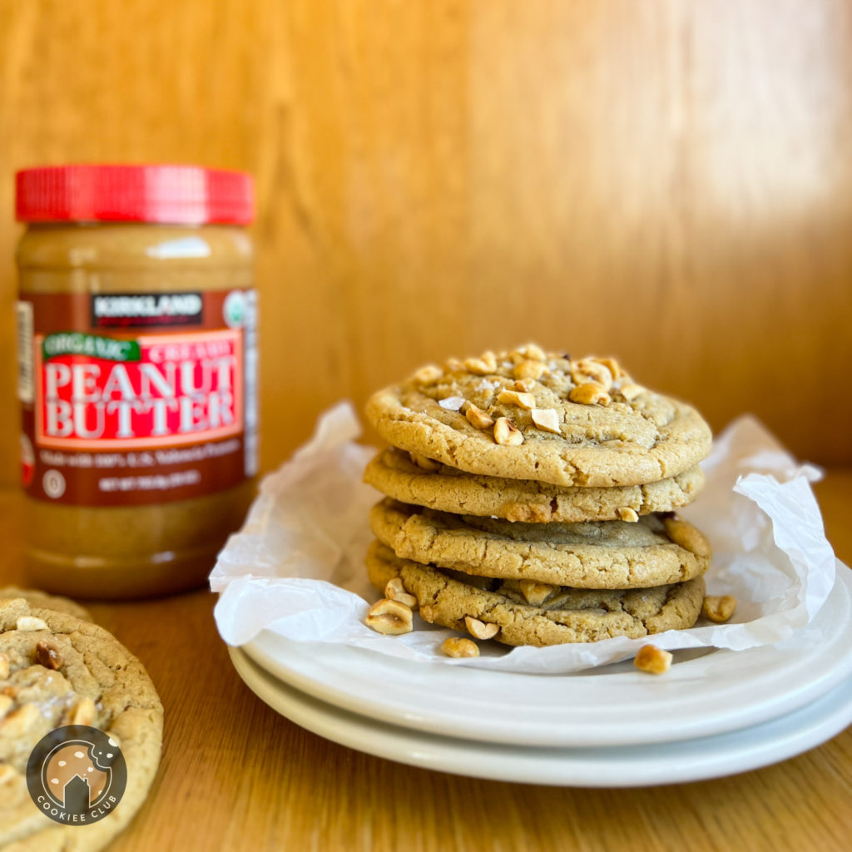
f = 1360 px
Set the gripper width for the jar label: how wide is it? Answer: 90mm.
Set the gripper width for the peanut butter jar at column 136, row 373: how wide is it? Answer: 90mm.
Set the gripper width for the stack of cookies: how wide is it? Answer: 113mm.
